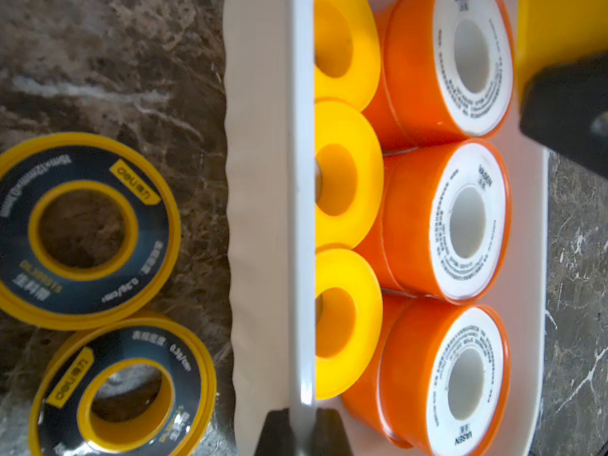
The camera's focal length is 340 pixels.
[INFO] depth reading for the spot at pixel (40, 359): 11.4 cm
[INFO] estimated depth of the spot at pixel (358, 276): 14.1 cm
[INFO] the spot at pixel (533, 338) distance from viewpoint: 17.9 cm
